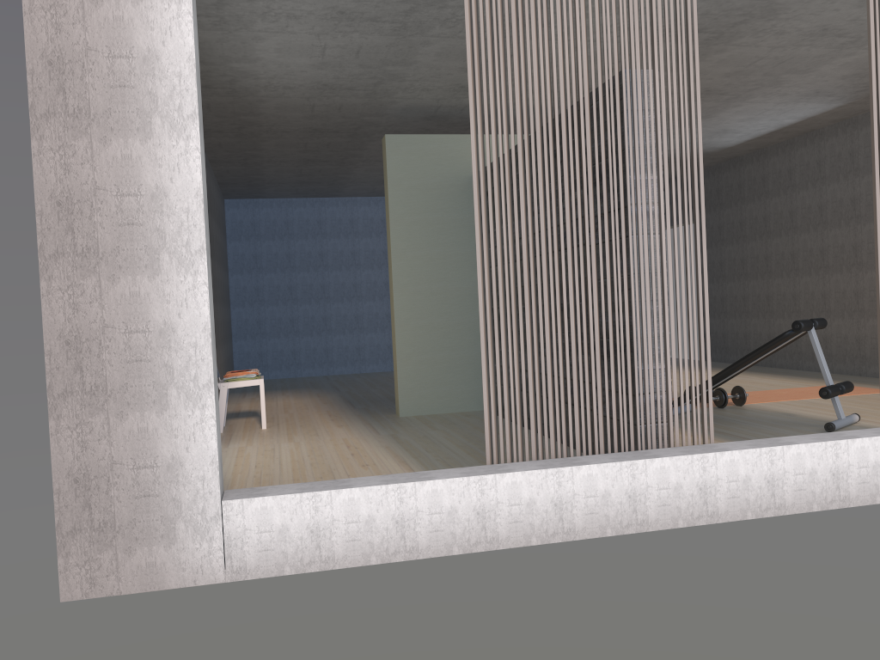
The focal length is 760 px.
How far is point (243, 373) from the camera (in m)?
6.58
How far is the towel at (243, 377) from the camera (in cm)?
661.0
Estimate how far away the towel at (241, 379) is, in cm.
660.6
